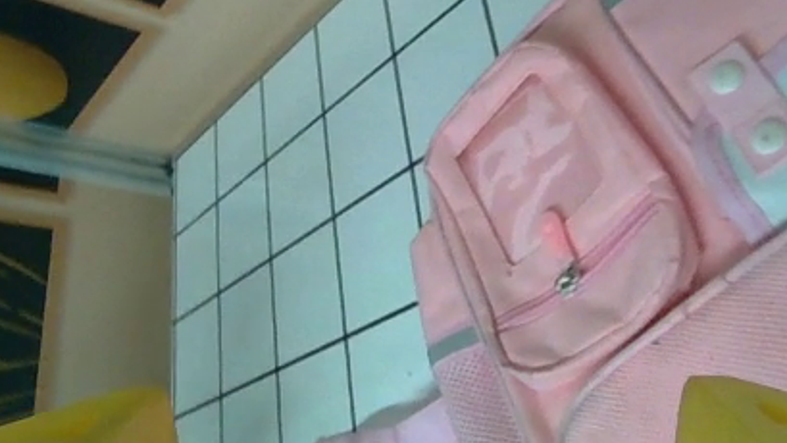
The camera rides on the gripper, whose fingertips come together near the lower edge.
Question: After going 4 inches forward, am I still short of the small zip pocket at (564, 226)?
Answer: Yes.

Question: lateral offset of the bag at (739, 162) from the gripper fingers? Tell me briefly.
Answer: Something like 5.1 inches to the right.

Question: Relative to the gripper, how far over to the left or right is the small zip pocket at (564, 226)? Reply in plain English.
Answer: For the small zip pocket at (564, 226): 2.9 inches to the right.

Question: How far does the hand have to reach forward to get level with the bag at (739, 162)? Tell me briefly.
Answer: Around 7.7 inches forward.

